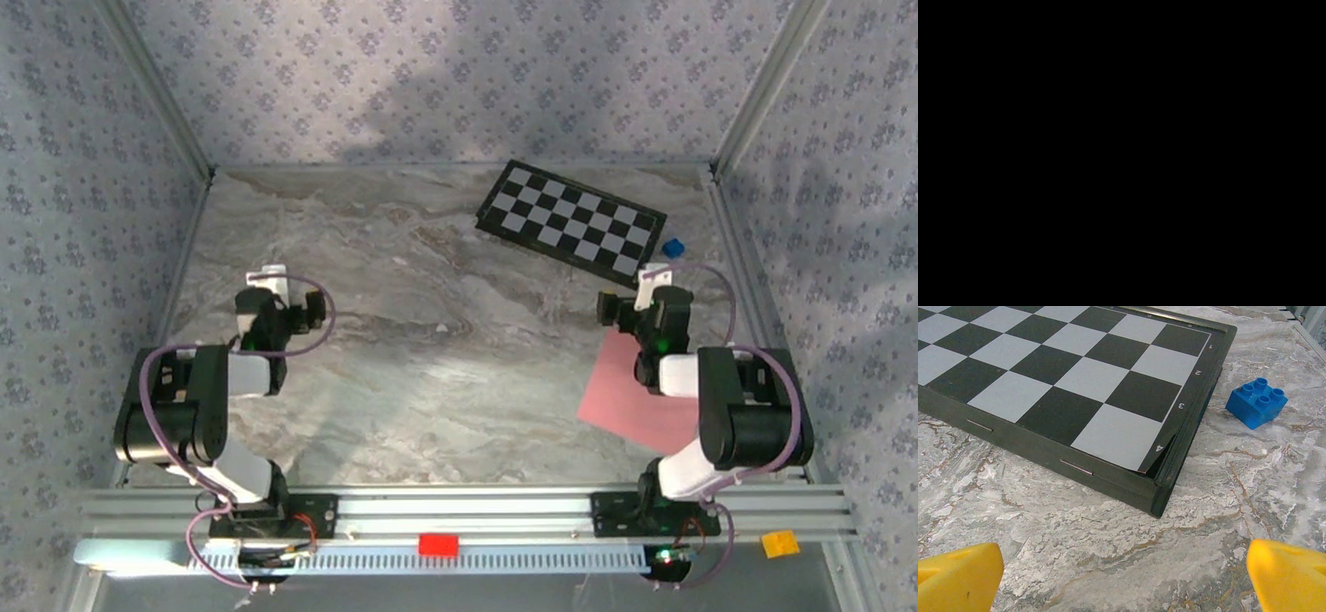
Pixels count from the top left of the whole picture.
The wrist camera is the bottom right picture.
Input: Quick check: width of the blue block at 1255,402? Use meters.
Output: 0.040 meters.
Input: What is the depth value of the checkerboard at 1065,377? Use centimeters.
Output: 17.6 centimeters.
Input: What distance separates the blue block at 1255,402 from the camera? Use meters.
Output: 0.198 meters.
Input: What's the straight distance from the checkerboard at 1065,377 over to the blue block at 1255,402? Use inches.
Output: 5.9 inches.
